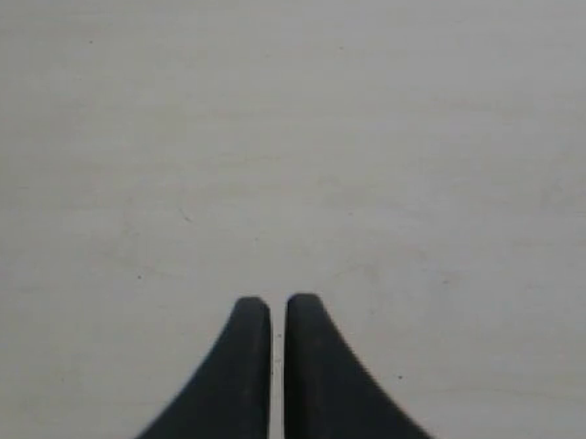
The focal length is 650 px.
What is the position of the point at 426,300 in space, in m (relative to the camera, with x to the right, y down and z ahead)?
(0.066, 0.040, 0.329)

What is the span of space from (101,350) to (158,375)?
3.5 centimetres

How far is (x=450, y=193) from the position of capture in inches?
15.17

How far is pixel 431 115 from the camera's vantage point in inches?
17.58

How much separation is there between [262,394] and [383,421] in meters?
0.015

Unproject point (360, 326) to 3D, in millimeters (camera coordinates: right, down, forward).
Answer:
(33, 52, 320)

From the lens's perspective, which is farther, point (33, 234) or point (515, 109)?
point (515, 109)

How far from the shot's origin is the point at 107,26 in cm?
59.6

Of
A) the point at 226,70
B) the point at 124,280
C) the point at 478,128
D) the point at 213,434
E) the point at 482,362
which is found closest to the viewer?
the point at 213,434

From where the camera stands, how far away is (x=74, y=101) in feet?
1.639

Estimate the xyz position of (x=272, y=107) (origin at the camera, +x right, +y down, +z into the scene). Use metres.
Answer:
(-0.015, -0.082, 0.470)

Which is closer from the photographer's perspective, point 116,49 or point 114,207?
point 114,207

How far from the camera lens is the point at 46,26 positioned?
1.983 ft

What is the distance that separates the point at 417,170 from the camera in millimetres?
404

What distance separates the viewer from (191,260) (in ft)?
1.187

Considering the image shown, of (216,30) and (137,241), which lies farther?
(216,30)

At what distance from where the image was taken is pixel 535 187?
38.5 cm

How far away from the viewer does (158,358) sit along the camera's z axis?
12.42 inches

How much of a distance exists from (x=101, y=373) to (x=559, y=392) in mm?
205

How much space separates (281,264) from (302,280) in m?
0.016

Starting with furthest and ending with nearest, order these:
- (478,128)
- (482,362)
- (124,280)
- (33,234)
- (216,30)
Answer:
(216,30)
(478,128)
(33,234)
(124,280)
(482,362)

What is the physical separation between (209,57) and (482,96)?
0.736 feet

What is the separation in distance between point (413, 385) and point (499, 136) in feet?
0.651
